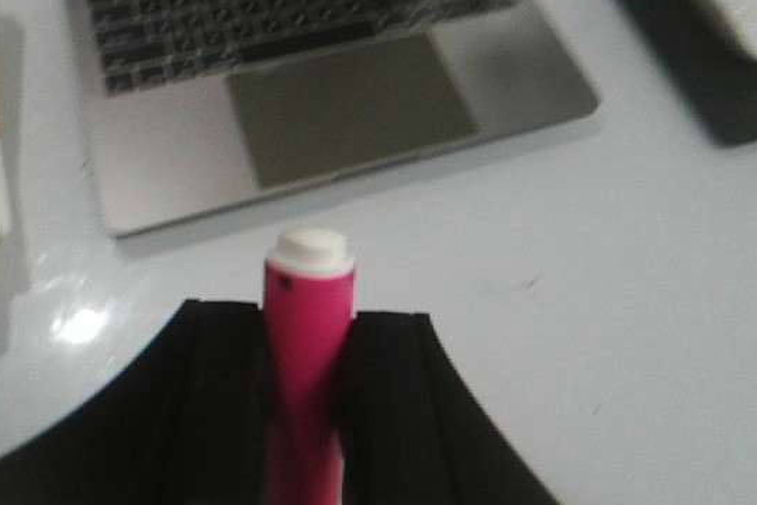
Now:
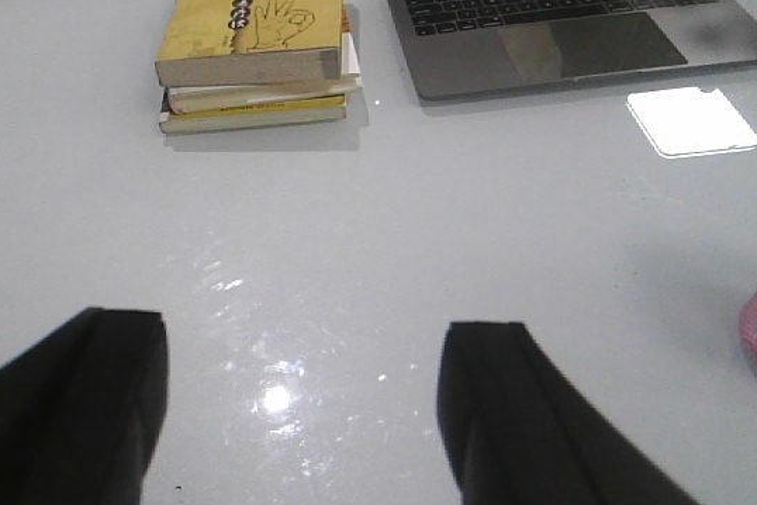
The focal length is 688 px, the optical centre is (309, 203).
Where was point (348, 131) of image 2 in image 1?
out of view
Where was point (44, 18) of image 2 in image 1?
out of view
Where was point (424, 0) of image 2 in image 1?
[120, 16]
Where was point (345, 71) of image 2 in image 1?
out of view
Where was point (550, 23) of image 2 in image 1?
[301, 60]
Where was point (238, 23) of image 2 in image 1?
out of view
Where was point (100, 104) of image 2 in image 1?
out of view
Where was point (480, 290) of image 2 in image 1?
out of view
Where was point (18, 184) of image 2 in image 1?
out of view
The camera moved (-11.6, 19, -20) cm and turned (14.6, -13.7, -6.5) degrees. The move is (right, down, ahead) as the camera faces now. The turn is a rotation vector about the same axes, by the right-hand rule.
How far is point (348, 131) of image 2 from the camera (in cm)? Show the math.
Match in image 1: out of view, so can't triangulate
Estimated depth: about 56.1 cm
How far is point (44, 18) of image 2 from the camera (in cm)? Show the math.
Match in image 1: out of view, so can't triangulate
Estimated depth: about 73.3 cm
